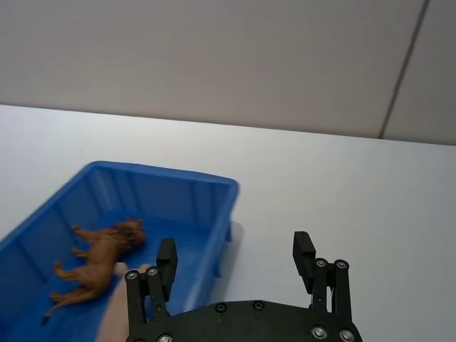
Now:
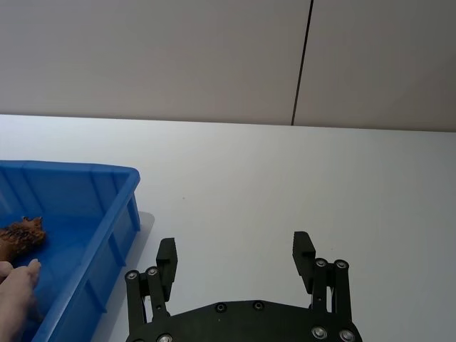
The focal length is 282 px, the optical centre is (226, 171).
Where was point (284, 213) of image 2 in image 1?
[382, 237]
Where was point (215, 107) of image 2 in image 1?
[298, 116]
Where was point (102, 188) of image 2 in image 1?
[199, 196]
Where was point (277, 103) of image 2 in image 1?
[367, 115]
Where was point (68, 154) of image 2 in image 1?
[156, 156]
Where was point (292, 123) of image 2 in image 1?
[381, 137]
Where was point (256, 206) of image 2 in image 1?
[350, 226]
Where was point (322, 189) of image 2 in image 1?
[424, 215]
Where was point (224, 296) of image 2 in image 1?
hidden
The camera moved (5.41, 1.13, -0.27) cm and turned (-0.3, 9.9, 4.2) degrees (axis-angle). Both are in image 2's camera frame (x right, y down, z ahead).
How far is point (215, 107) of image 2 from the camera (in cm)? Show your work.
Same point in image 1: (298, 116)
Lens distortion: small
Corrected for the turn = (298, 116) rotated by (0.3, -9.9, -4.2) degrees = (244, 113)
Shift in x = 244 − 215 = 29 px
Pixels from centre = 244 − 226 = 18 px
Depth = (focal length × move right − pixels from centre × move ahead) / shift = (282 × 5.41 − 18 × (-0.27)) / 29 = (1525.62 − (-4.86)) / 29 = 1530.48 / 29 = 52.8 cm
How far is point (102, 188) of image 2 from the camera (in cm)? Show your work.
Same point in image 1: (199, 196)
Lens distortion: small
Corrected for the turn = (199, 196) rotated by (0.3, -9.9, -4.2) degrees = (151, 199)
Shift in x = 151 − 102 = 49 px
Pixels from centre = 151 − 226 = -75 px
Depth = (focal length × move right − pixels from centre × move ahead) / shift = (282 × 5.41 − (-75) × (-0.27)) / 49 = (1525.62 − 20.25) / 49 = 1505.37 / 49 = 30.7 cm
